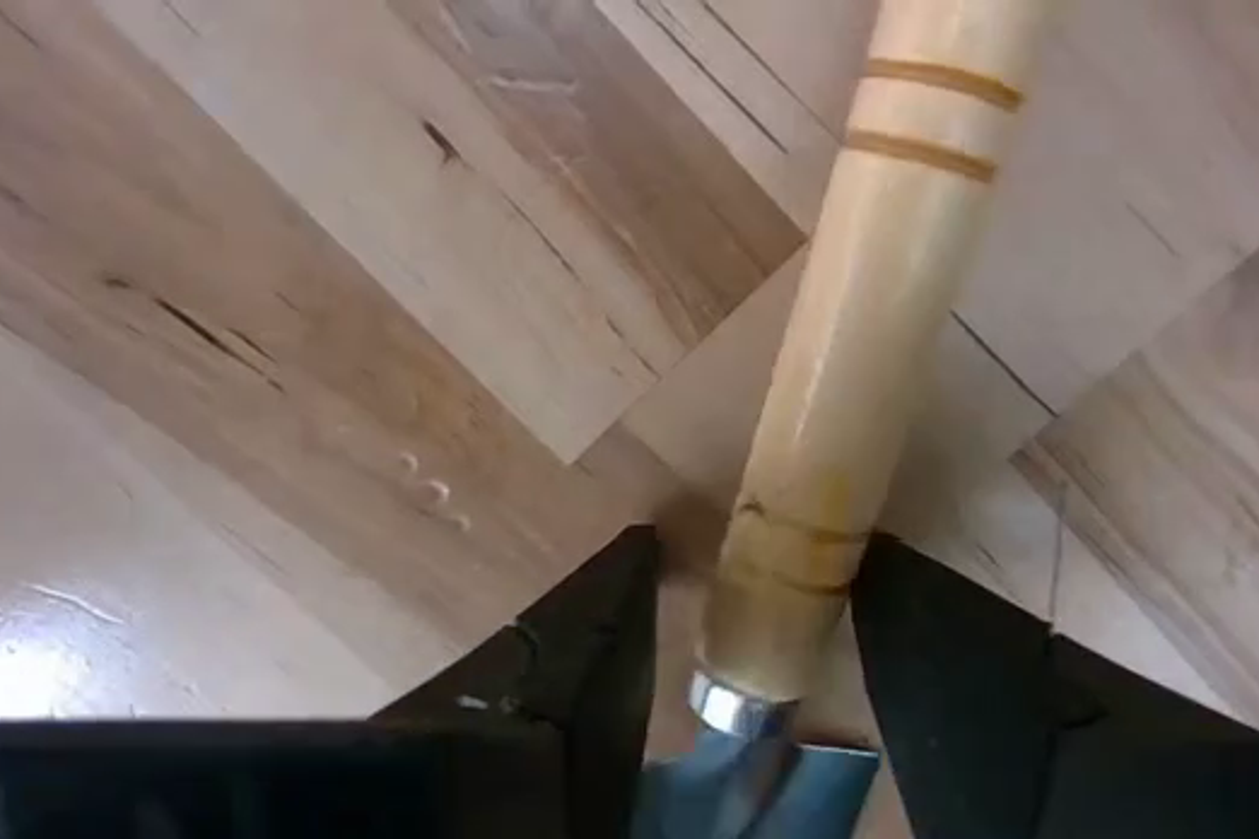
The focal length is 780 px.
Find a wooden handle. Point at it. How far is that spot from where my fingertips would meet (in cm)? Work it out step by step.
Where the fingertips would meet: at (772, 577), depth ≈ 11.0 cm
Wooden handle: at (939, 97), depth ≈ 7.9 cm
Ahead = object depth - fingertip depth = 7.9 - 11.0 = -3.1 cm
Right of the fingertips ≈ 1.4 cm
Down from the fingertips ≈ -5.4 cm
Distance = √(ahead² + right² + down²) = √((-3.1)² + 1.4² + (-5.4)²) = 6.4 cm
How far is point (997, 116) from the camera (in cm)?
8.0
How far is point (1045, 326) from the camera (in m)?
0.105
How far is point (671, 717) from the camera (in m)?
0.117
